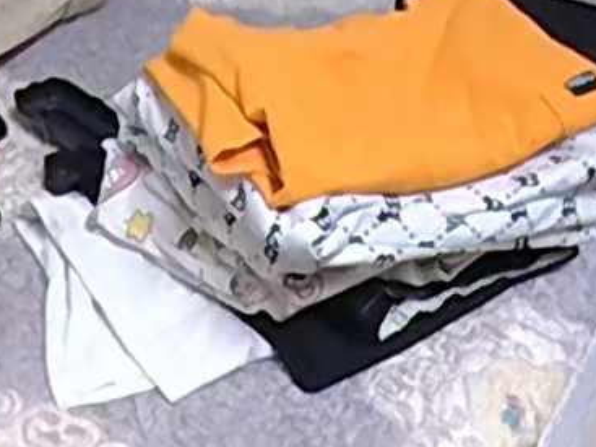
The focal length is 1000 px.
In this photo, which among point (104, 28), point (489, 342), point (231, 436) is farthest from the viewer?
point (104, 28)

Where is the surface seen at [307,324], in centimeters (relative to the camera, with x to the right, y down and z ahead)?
(0.6, 6.1, 61.0)

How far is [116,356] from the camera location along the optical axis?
2.030 feet

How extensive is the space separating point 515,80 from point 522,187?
0.249ft

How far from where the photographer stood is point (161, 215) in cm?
67.1

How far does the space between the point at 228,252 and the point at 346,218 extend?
0.095m

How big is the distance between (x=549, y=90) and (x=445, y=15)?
122 millimetres

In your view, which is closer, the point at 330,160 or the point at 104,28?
the point at 330,160

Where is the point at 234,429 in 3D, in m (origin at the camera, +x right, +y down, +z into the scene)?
(-0.037, 0.120, 0.585)

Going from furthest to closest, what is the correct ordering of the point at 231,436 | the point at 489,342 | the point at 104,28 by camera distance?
1. the point at 104,28
2. the point at 489,342
3. the point at 231,436

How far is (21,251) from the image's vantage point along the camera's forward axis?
0.693m

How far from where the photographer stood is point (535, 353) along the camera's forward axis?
2.128ft

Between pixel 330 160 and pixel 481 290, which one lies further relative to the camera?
pixel 481 290

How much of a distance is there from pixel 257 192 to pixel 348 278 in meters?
0.077

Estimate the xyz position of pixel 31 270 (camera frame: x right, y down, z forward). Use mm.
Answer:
(-177, 31, 677)

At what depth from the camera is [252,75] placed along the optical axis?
2.029 feet

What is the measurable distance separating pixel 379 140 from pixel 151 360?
19.2cm

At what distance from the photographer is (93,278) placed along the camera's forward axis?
65.5cm

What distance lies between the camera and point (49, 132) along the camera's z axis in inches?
31.08

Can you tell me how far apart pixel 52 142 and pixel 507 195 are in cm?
36.3

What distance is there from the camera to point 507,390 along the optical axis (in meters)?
0.622

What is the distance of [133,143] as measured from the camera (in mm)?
689

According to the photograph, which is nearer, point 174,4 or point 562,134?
point 562,134
